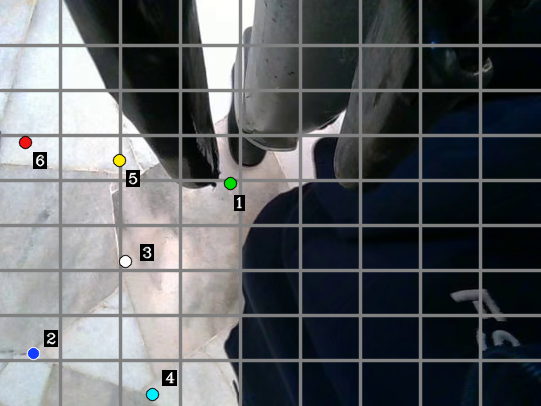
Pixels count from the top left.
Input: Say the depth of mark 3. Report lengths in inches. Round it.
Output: 23 inches.
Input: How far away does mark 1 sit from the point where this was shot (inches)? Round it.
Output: 24 inches.
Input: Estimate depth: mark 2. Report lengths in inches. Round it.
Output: 23 inches.
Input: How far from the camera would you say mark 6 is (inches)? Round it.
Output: 22 inches.
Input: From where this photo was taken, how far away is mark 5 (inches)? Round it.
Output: 23 inches.
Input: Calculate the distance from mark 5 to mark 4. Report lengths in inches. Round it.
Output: 17 inches.
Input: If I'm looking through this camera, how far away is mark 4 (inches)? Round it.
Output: 24 inches.
